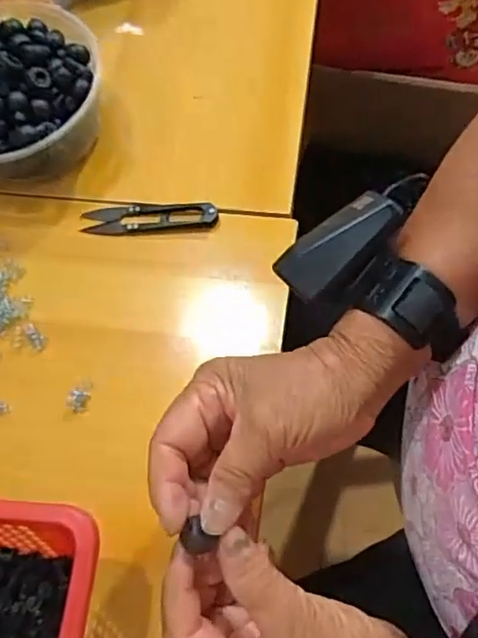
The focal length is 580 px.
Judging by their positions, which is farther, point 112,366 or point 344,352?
point 112,366

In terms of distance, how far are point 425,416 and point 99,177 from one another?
1.081 ft

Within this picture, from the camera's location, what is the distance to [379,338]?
0.950 feet

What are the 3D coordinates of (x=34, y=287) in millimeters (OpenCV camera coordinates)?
(-146, -22, 445)

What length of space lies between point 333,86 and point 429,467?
0.807 m

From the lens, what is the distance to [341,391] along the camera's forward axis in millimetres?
287

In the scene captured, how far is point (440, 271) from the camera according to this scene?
29.2 cm

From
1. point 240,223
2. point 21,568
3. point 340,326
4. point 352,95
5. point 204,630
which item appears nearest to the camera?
point 204,630

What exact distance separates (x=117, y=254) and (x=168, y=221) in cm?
4.5

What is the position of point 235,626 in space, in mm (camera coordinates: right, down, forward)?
(-1, 161, 298)

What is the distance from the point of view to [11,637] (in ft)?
1.138

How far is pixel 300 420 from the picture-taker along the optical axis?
0.892 feet

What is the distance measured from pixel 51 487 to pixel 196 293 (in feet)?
0.534

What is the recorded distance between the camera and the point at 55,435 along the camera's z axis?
40.3 centimetres

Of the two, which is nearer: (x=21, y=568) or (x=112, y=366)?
(x=21, y=568)

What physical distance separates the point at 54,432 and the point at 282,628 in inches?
8.53

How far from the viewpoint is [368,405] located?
0.295 m

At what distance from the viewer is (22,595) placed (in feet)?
1.159

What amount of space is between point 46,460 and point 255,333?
6.42 inches

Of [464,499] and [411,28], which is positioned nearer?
[464,499]

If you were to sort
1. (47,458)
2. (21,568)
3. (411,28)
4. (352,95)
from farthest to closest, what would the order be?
(352,95) > (411,28) > (47,458) > (21,568)

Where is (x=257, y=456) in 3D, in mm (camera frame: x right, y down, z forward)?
(9, 65, 269)

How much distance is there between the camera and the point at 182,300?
1.409 feet
